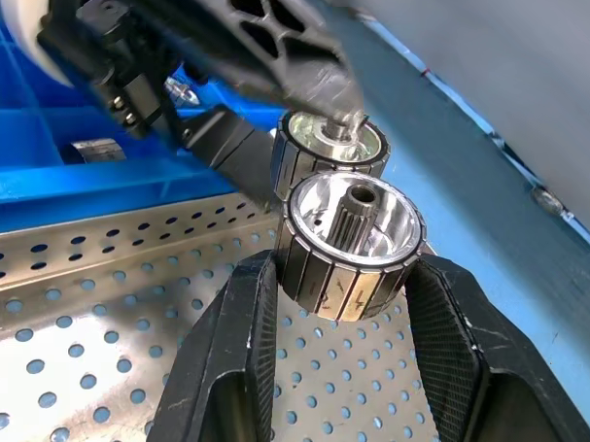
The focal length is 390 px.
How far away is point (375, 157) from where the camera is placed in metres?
0.114

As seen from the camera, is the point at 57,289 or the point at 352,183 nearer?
the point at 352,183

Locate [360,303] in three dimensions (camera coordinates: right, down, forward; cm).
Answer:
(1.5, 1.9, 8.7)

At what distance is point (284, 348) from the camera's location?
212mm

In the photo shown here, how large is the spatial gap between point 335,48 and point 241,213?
16.1cm

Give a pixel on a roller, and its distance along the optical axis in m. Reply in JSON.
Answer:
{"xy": [349, 246], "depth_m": 0.086}

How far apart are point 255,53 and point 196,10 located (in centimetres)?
1.6

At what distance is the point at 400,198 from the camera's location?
93mm

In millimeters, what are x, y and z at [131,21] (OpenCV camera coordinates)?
(-45, -55, 104)

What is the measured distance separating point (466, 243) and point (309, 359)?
0.702 ft

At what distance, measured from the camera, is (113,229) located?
0.176 m

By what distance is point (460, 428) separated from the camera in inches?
2.51

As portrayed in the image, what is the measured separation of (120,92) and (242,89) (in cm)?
5.4

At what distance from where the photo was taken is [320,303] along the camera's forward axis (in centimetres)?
8.9

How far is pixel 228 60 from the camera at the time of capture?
81 millimetres

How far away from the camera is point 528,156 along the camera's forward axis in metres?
0.539

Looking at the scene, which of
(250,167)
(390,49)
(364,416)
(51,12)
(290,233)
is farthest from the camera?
(390,49)

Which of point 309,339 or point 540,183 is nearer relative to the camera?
point 309,339
